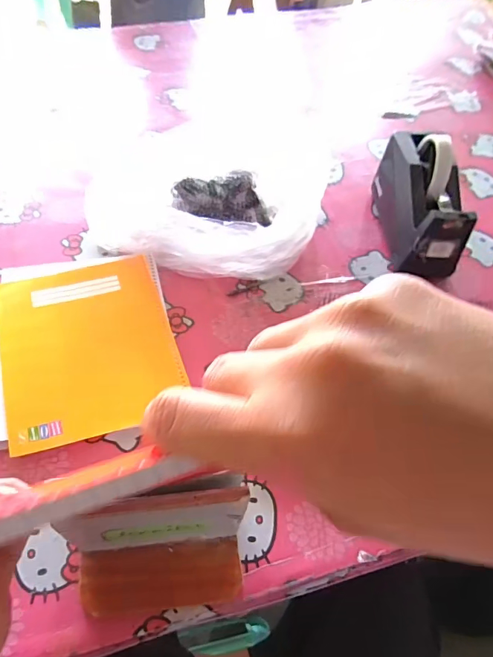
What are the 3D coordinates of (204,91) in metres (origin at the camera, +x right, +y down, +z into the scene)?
(-0.092, -0.449, 0.924)

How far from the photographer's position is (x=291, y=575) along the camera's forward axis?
1.199 feet

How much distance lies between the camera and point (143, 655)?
0.436 meters

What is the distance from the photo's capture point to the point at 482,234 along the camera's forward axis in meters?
0.713

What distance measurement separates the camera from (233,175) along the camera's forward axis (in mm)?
731

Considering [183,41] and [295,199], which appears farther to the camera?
[183,41]

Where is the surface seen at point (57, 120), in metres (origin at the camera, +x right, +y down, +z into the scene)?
(-0.343, -0.363, 0.805)

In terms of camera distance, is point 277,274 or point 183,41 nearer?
point 277,274

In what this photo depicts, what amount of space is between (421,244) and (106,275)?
407 millimetres

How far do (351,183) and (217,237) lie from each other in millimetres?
295

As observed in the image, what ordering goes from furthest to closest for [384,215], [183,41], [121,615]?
[183,41], [384,215], [121,615]

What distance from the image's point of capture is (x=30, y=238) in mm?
612

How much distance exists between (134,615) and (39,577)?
0.095 meters

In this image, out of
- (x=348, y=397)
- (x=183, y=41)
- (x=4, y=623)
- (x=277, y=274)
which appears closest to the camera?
(x=348, y=397)

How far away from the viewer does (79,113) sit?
0.819 metres

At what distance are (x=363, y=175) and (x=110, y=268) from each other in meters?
0.466

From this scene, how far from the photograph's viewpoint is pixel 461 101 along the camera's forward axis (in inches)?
39.28

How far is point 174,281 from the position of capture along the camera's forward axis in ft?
1.921

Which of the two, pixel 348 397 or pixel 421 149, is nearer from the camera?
pixel 348 397

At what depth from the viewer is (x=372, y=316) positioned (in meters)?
0.112

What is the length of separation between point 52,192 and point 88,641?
24.31 inches

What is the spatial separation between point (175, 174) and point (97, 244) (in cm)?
18.5

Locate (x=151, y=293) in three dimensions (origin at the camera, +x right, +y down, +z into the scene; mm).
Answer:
(-126, -41, 555)
